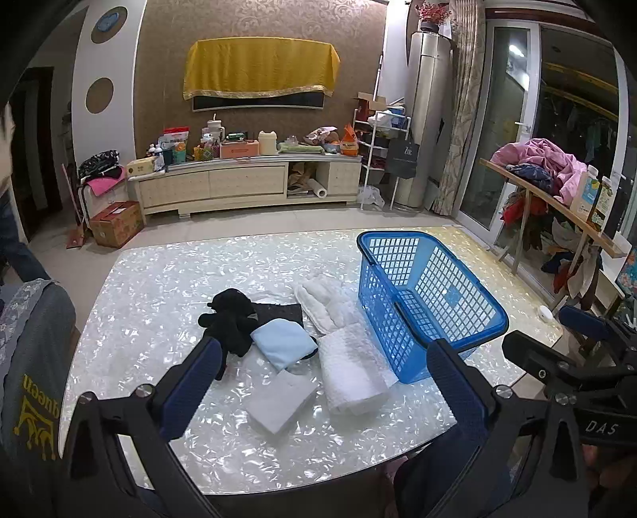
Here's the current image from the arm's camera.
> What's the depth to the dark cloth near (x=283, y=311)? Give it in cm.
Roughly 42.2 cm.
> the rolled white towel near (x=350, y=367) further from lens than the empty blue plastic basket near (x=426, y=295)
Nope.
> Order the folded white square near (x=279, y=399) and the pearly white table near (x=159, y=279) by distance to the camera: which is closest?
The folded white square.
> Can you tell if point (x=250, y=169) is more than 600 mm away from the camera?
Yep.
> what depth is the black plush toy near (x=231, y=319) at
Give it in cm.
Roughly 35.5 cm.
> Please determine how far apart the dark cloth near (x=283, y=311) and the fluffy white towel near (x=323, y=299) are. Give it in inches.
Roughly 3.0 in.
